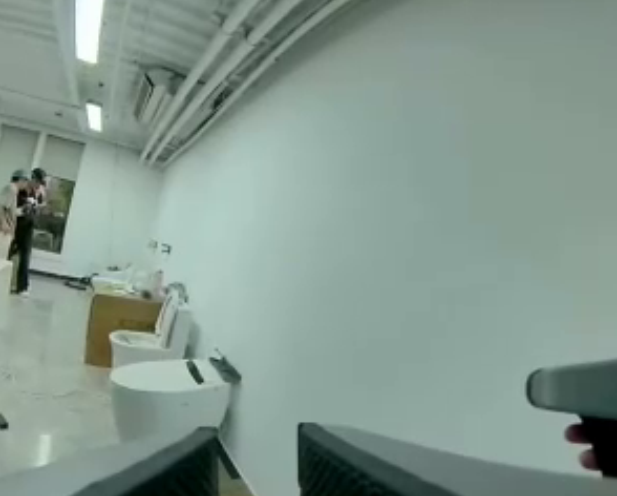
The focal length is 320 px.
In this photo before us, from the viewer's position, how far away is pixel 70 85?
2.74 metres

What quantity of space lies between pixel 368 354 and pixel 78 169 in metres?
4.96

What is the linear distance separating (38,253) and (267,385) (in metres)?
4.47

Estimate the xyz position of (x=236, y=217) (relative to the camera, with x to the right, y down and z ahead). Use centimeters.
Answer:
(-50.2, -21.9, 218.0)

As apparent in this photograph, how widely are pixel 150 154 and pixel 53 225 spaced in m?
1.84

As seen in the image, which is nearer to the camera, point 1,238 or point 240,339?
point 240,339

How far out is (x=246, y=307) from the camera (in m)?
1.77

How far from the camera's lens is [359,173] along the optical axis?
1.29 metres

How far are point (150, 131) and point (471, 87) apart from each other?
4.27m

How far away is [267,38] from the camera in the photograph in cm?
184.8

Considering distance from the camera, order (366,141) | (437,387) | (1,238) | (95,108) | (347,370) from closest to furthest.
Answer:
(437,387) → (347,370) → (366,141) → (1,238) → (95,108)

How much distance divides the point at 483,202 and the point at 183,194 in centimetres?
325.7

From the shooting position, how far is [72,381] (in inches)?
69.45

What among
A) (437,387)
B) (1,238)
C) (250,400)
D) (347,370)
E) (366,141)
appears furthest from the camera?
(1,238)

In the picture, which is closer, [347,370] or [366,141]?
[347,370]

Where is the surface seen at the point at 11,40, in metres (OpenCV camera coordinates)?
(-2.801, -2.169, 2.035)

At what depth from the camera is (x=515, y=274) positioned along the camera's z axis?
74.0 centimetres

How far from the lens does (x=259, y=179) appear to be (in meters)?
2.02

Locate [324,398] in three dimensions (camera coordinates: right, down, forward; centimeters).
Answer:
(7.1, 56.6, 112.7)

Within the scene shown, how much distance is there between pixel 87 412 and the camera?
148.9cm

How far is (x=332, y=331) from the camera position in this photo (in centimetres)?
119.7

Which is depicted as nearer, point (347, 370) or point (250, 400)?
point (347, 370)

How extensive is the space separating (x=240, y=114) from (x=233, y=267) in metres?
1.41
